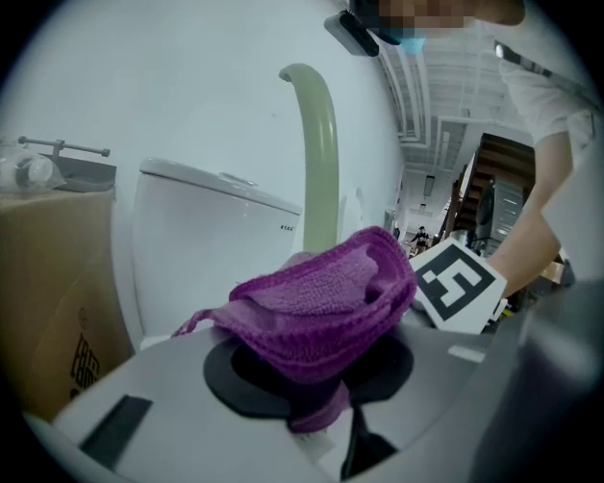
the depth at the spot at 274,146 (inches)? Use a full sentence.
From the lens, the spot at 274,146 is about 19.6 inches away.
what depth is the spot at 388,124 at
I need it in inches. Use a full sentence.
In camera coordinates, the spot at 388,124 has a depth of 53.9 inches.
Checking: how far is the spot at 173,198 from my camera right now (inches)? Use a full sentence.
In camera coordinates, the spot at 173,198 has a depth of 6.7 inches.
